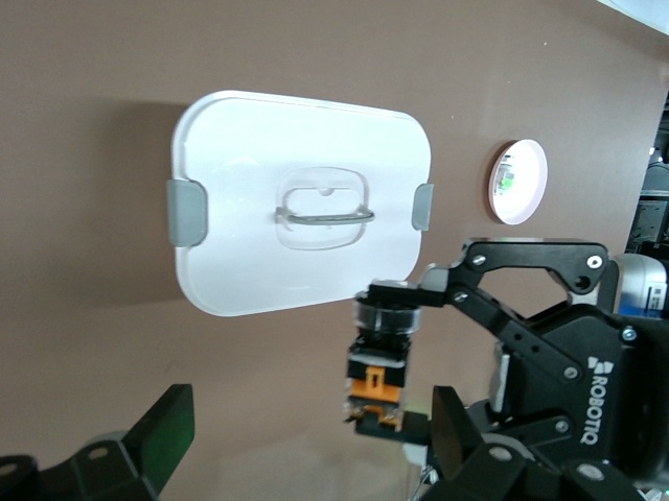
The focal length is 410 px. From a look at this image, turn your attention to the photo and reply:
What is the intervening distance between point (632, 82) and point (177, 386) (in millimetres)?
1304

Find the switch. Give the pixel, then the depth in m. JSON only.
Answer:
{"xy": [382, 356], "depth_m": 0.205}

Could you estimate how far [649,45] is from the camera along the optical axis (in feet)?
3.38

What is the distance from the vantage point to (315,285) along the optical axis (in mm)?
494

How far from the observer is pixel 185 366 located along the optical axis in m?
0.59

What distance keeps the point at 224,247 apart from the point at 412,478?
0.83 metres

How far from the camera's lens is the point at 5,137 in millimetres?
423

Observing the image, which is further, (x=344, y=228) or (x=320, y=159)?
(x=344, y=228)

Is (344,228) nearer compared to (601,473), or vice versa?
(601,473)

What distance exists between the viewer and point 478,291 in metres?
0.21

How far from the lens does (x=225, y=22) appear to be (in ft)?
1.65

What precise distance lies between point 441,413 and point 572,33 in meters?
1.01

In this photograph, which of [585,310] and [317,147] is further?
[317,147]

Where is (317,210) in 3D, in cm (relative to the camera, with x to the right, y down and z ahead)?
(-2.4, -5.1, 46.8)

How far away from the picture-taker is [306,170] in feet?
1.47

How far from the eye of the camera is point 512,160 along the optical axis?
842 mm

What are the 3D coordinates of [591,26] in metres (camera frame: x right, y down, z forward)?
(0.560, -0.505, 0.887)

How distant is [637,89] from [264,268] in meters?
1.15
